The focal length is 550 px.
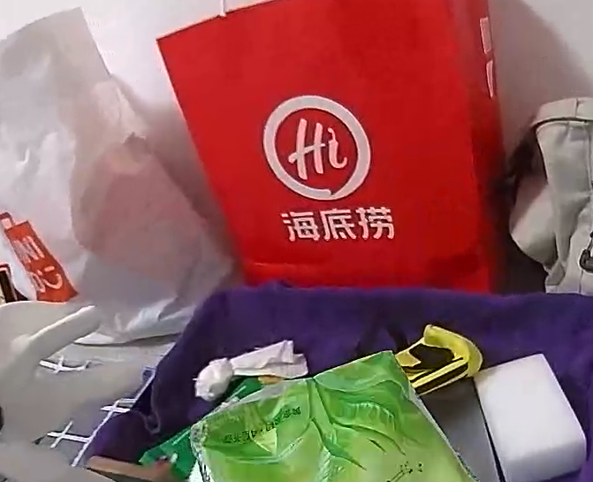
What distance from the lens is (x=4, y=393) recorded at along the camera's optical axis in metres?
0.219

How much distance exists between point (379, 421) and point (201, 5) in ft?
1.640

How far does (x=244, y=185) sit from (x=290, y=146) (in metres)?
0.061

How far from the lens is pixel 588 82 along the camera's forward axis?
1.319ft

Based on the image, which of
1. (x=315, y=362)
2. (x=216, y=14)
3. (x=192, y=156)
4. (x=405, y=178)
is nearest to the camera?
(x=405, y=178)

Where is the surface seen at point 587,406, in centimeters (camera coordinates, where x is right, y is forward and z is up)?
(17.4, 28.1, -9.3)

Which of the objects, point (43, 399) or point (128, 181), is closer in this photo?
point (43, 399)

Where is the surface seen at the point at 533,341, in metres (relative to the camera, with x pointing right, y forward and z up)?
(0.170, 0.360, -0.068)

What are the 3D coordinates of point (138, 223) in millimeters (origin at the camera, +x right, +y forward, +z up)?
(-140, 473, 21)

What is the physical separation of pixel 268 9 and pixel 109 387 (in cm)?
27.3

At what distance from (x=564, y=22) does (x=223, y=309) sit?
38.5 centimetres

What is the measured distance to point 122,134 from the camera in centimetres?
47.7

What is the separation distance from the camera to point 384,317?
0.424 meters

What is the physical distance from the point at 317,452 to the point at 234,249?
44.0cm

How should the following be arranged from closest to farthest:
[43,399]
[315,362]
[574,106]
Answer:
[43,399]
[574,106]
[315,362]

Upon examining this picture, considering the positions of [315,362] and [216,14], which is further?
[216,14]

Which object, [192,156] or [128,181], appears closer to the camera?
[128,181]

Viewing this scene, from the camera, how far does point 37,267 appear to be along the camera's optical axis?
1.565ft

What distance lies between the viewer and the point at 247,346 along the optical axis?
1.526 ft

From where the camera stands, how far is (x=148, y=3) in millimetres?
527

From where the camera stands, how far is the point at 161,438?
0.383 metres

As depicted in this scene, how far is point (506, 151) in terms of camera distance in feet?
1.435
